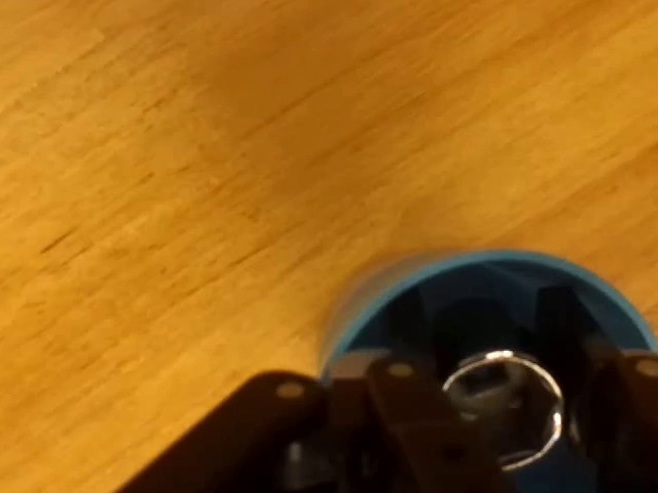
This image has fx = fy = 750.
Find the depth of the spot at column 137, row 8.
~21.2 centimetres
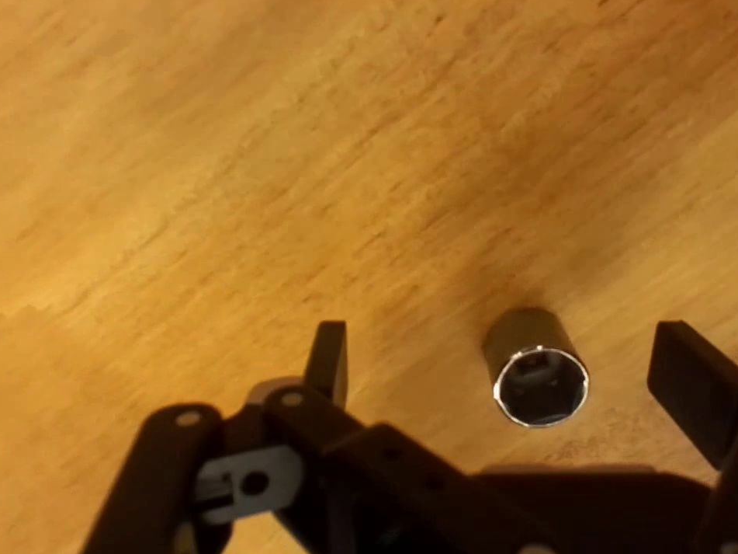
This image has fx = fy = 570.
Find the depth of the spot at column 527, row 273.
~17.7 centimetres
